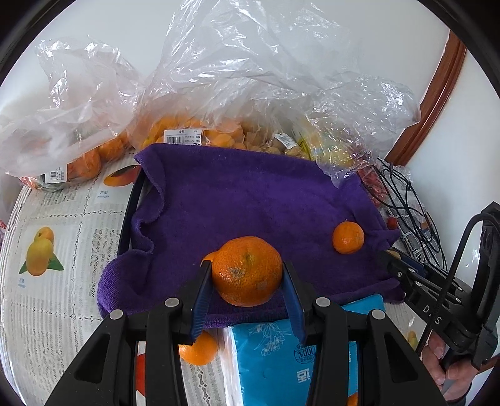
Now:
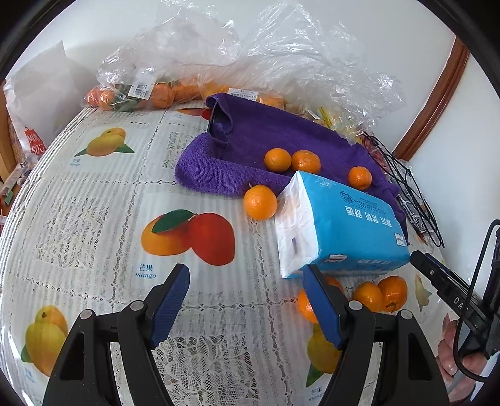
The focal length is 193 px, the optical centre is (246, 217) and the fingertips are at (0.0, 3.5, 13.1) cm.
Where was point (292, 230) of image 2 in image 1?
[230, 389]
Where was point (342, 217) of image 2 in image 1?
[289, 392]
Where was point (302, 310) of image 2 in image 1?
out of view
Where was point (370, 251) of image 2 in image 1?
out of view
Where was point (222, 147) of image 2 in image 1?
[148, 256]
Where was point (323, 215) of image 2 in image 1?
[257, 404]
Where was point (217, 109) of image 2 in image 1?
[145, 178]
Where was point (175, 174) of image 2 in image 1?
[99, 313]
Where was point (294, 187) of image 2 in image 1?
[230, 342]
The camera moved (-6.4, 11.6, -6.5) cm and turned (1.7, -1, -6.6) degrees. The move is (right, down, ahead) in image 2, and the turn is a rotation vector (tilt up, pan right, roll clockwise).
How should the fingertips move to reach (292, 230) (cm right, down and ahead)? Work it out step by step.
Match in image 1: (230, 389)
Lens distortion: too large to triangulate
Estimated depth ≈ 16.1 cm
Right of the camera ≈ 4.0 cm
Down from the camera ≈ 1.1 cm
From the fingertips = (right, down, depth) - fingertips = (4.0, 1.1, 16.1) - (0.0, 3.5, 13.1) = (4.0, -2.4, 3.0) cm
Between the fingers? no
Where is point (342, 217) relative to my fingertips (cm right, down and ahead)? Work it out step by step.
Match in image 1: (289, 392)
Lens distortion: too large to triangulate
Estimated depth ≈ 14.4 cm
Right of the camera ≈ 7.9 cm
Down from the camera ≈ 0.0 cm
From the fingertips = (right, down, depth) - fingertips = (7.9, 0.0, 14.4) - (0.0, 3.5, 13.1) = (7.9, -3.5, 1.3) cm
Between the fingers? no
